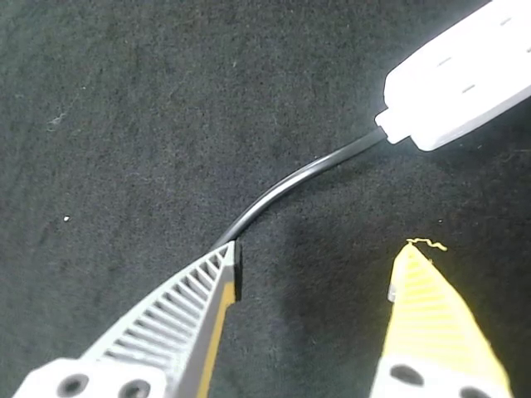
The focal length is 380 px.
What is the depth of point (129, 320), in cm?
9.0
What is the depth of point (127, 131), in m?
0.173
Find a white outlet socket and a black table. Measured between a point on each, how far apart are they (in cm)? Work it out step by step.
White outlet socket: pixel (456, 70), depth: about 11.8 cm
Black table: pixel (125, 124), depth: about 17.4 cm
Gap in the image plane: about 12.3 cm
Depth gap = 17.4 - 11.8 = 5.6 cm
Total distance = sqrt(gap in the image plane^2 + depth gap^2) = sqrt(12.3^2 + 5.6^2) = 13.5 cm
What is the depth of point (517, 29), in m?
0.113
